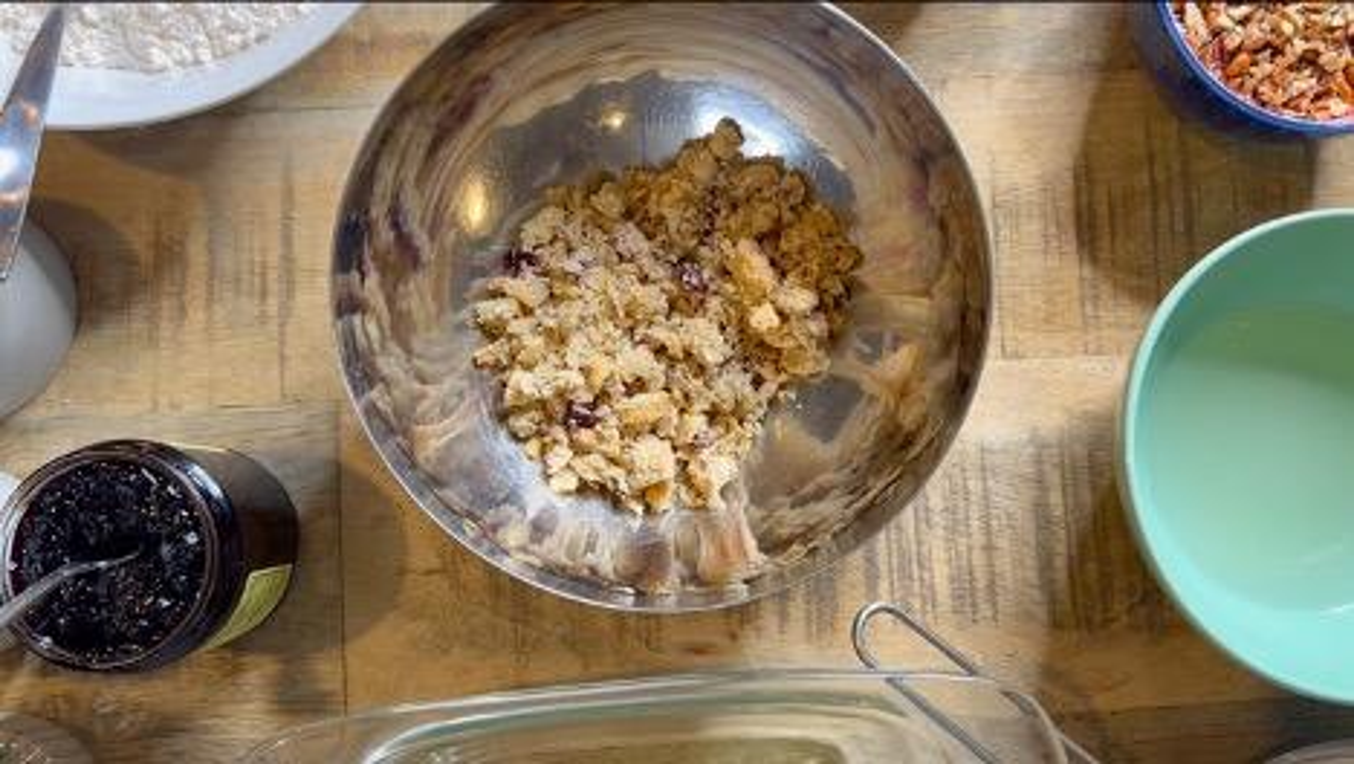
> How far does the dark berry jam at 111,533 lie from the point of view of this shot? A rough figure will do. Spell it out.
Seven hundred seventy millimetres
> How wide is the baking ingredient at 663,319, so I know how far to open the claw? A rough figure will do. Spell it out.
One hundred thirty-two millimetres
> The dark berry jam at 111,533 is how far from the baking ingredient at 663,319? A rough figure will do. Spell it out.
One hundred ninety-five millimetres
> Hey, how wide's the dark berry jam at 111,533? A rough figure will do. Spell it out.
Sixty-four millimetres
